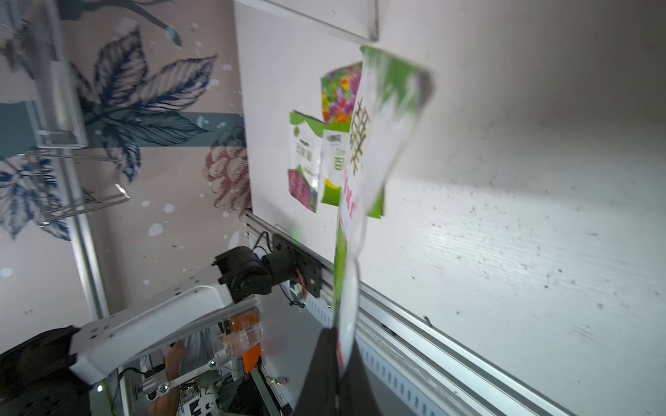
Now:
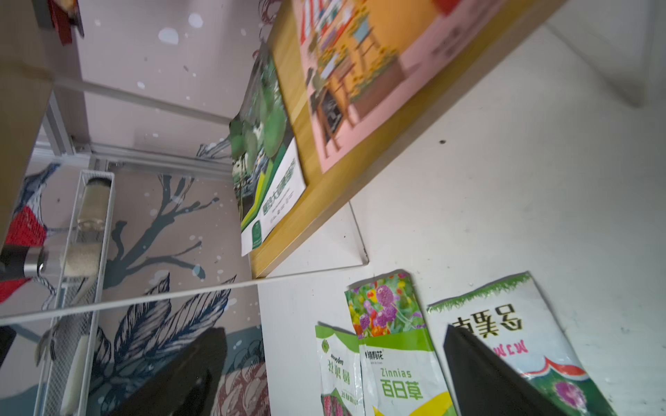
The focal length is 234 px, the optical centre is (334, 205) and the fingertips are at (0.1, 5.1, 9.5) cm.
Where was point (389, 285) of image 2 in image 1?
[363, 72]
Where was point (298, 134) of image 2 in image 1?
out of view
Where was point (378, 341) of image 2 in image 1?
[340, 127]
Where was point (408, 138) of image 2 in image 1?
out of view
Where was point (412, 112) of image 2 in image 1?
out of view
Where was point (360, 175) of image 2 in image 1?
out of view
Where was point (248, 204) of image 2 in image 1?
out of view
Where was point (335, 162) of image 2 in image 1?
out of view
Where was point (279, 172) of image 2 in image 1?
out of view
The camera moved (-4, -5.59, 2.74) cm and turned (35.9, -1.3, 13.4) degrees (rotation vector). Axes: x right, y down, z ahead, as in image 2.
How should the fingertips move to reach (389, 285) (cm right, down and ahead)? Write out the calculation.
In image 1: (363, 72)
Lens distortion: small, but non-square pixels can throw off triangulation
Estimated depth ≈ 29.2 cm
Right of the camera ≈ 6.9 cm
Down from the camera ≈ 9.3 cm
From the fingertips = (right, down, depth) − fingertips = (6.9, 9.3, 29.2) − (0.1, 5.1, 9.5) = (6.8, 4.2, 19.7) cm
Would closing now pinch that exact spot? no
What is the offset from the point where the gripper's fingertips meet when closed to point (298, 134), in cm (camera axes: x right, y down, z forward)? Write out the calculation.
In image 1: out of view, so can't triangulate
Estimated depth ≈ 17.8 cm
Right of the camera ≈ -2.7 cm
Down from the camera ≈ -5.0 cm
From the fingertips = (right, down, depth) − fingertips = (-2.7, -5.0, 17.8) − (0.1, 5.1, 9.5) = (-2.8, -10.1, 8.3) cm
Would closing now pinch that exact spot? no
